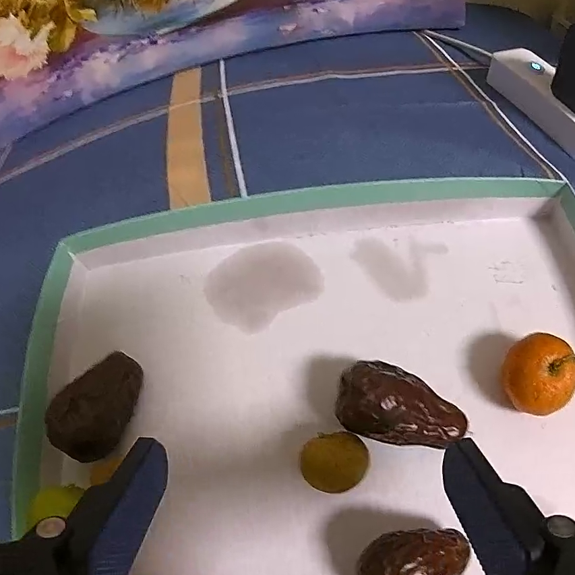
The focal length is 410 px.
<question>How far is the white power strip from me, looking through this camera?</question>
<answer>22.8 centimeters</answer>
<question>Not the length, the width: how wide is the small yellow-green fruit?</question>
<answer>2.7 centimeters</answer>
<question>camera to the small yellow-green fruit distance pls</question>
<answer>14.9 centimeters</answer>
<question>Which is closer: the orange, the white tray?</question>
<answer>the orange</answer>
